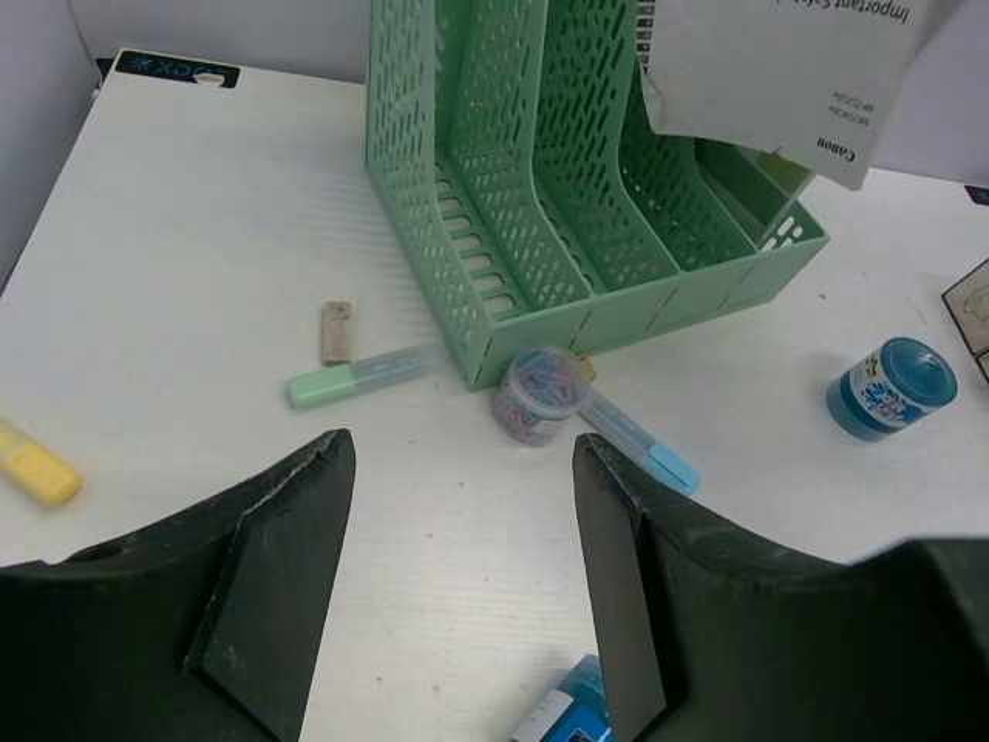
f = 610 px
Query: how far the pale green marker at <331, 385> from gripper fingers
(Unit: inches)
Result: 12.0
